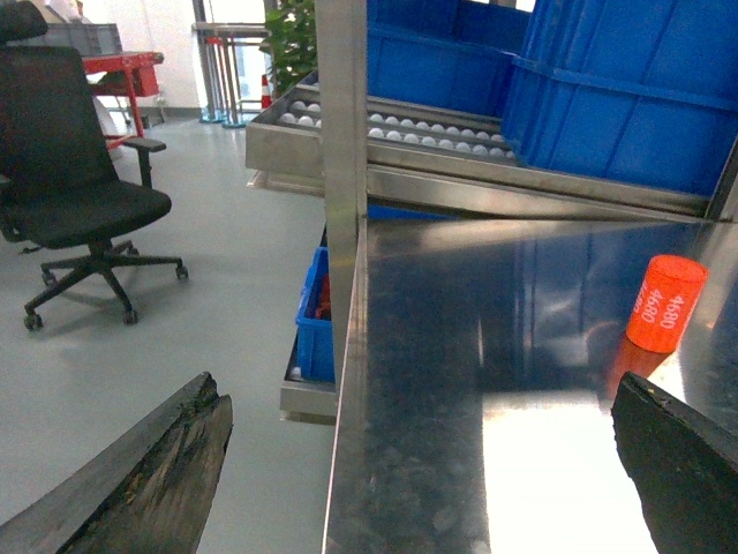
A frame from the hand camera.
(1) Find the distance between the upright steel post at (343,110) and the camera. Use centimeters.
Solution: 64.7 cm
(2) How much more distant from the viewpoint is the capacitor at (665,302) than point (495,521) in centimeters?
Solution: 12.7 cm
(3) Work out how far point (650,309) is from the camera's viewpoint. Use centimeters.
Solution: 43.5 cm
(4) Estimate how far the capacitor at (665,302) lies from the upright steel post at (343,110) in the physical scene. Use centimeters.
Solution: 46.6 cm
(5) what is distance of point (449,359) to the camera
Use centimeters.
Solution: 43.9 cm
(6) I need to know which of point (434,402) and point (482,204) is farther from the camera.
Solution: point (482,204)
